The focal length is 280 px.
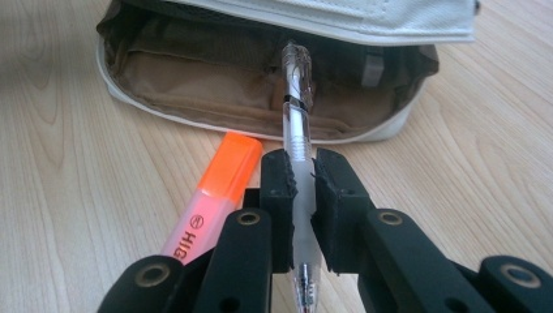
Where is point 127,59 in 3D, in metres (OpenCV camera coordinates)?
(-0.109, -0.071, 0.207)

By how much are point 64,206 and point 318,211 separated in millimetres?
164

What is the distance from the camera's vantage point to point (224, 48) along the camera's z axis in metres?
0.203

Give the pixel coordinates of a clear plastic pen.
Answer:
(296, 123)

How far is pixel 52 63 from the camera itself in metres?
0.232

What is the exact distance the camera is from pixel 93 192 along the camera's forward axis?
17.3cm

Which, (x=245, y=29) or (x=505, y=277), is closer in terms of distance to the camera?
(x=505, y=277)

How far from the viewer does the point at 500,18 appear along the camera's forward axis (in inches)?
8.54

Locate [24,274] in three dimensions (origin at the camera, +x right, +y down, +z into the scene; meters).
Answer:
(-0.136, 0.064, 0.153)

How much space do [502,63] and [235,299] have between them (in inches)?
9.46

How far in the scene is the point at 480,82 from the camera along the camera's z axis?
190 millimetres

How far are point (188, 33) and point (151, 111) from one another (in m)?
0.070

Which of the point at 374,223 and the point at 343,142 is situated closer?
the point at 374,223

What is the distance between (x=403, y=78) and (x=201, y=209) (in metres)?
0.142

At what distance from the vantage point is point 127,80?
0.649 feet

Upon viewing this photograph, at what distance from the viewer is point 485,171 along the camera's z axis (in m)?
0.161

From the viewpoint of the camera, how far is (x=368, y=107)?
0.175 meters

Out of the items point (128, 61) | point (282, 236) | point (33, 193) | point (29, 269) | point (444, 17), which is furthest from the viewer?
point (128, 61)
